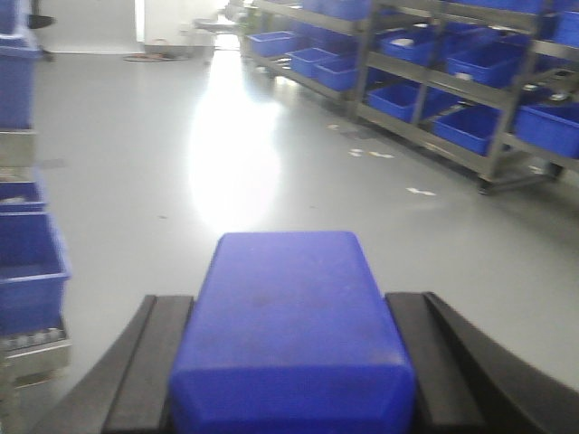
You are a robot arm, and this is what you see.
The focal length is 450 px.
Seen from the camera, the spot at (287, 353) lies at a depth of 3.2 in.
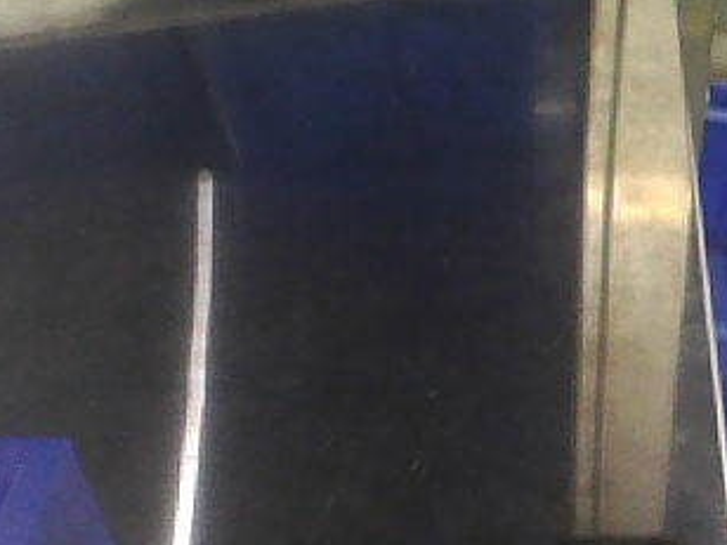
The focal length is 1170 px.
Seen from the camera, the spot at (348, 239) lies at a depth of 18.2 in.
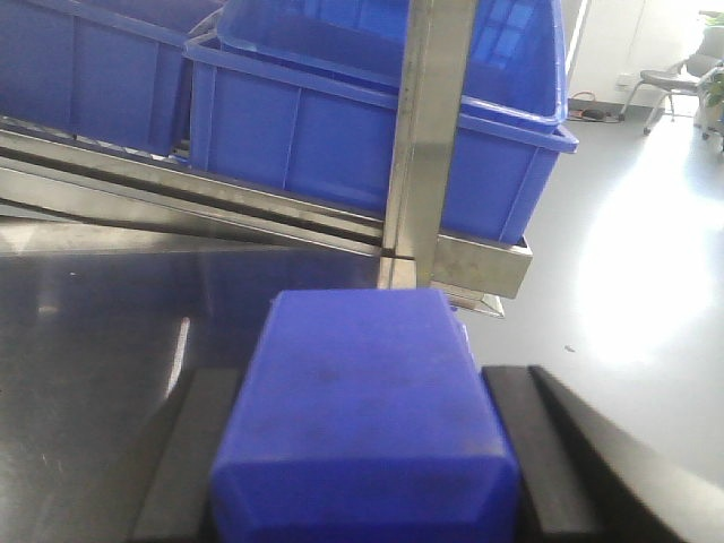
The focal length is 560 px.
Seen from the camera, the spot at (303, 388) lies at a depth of 3.6 in.
